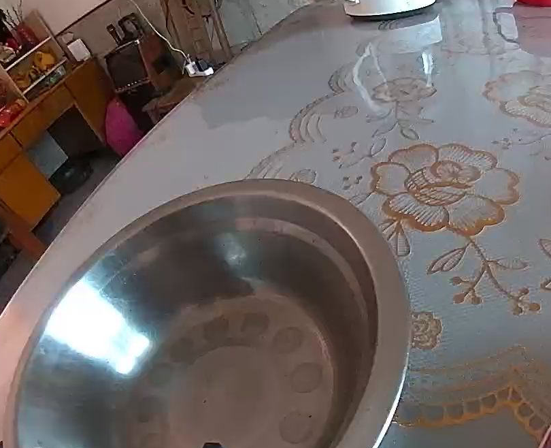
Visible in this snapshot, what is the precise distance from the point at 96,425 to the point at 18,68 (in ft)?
10.48

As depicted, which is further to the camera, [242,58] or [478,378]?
[242,58]

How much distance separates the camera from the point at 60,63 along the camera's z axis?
102.89 inches

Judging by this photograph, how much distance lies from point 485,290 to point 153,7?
2509mm

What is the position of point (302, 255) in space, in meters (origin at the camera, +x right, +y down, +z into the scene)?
(0.011, 0.013, 0.168)

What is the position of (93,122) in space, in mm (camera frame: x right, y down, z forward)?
(-1227, -771, 2667)

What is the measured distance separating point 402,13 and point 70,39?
2820 mm

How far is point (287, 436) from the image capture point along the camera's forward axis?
13.6cm

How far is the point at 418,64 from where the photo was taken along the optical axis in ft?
1.24

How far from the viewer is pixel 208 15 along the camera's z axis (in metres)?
2.05

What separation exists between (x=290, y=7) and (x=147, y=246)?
205.7 centimetres

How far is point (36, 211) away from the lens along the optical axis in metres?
2.38

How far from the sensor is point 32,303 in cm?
31.0

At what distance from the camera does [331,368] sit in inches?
5.79

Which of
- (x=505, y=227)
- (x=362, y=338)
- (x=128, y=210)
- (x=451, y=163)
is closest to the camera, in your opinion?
(x=362, y=338)

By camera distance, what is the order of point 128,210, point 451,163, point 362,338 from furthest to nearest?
point 128,210 > point 451,163 > point 362,338

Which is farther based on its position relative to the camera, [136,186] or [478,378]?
[136,186]

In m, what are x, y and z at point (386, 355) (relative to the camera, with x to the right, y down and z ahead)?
(0.030, 0.035, 0.107)

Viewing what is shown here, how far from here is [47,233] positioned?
7.827ft

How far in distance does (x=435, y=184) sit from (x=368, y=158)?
56 millimetres

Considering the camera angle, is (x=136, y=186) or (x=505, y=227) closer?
(x=505, y=227)

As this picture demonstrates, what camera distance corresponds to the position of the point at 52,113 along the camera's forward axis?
2.46 m

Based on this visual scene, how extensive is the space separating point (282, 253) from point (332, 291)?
1.20 inches
